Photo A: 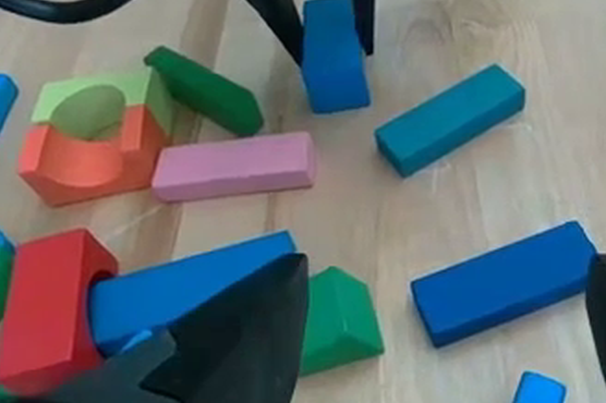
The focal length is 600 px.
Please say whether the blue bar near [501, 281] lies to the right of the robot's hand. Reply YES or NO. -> YES.
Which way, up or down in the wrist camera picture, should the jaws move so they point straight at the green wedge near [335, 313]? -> Down.
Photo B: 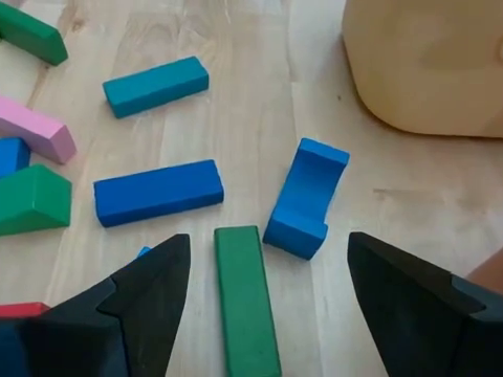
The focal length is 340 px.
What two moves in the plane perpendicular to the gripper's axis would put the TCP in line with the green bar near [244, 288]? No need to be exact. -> 0 in to the left, 2 in down.
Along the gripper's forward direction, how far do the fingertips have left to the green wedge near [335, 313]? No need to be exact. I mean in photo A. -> 4 in.
